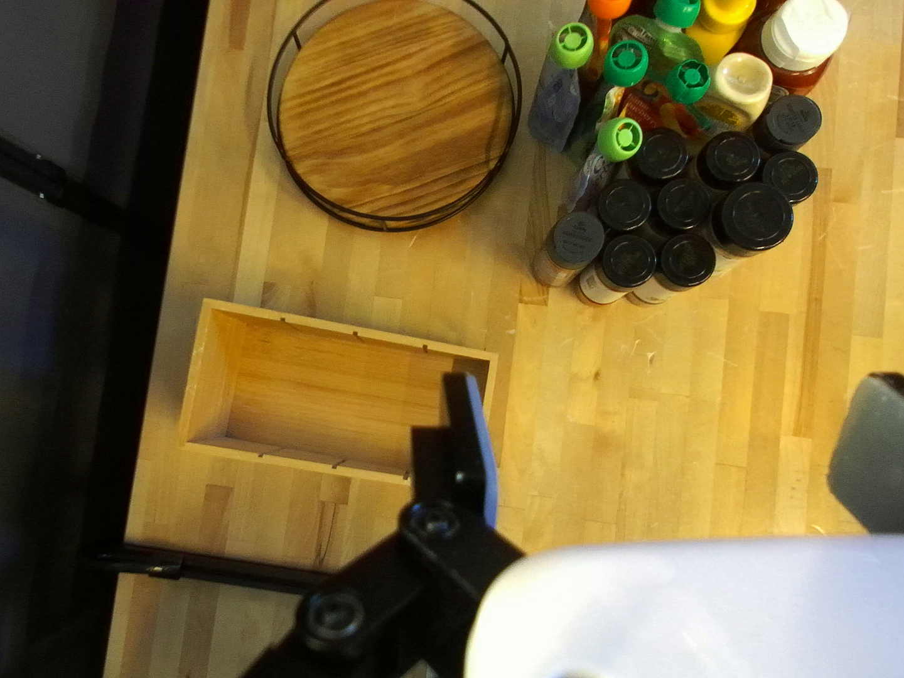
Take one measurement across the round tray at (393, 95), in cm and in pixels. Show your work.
Actual size ≈ 24.7 cm
Edge pixels: (267, 115), (520, 115)
Size in pixels = 520 − 267 = 253 px
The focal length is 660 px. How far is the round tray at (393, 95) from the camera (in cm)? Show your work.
Distance from the camera = focal length × actual size / size in pixels = 660 × 24.7 / 253 = 64.4 cm
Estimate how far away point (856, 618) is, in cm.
7.1
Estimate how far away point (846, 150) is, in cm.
63.3
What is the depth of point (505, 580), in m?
0.079
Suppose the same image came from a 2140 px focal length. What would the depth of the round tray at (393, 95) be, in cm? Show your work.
Distance from the camera = focal length × actual size / size in pixels = 2140 × 24.7 / 253 = 208.9 cm
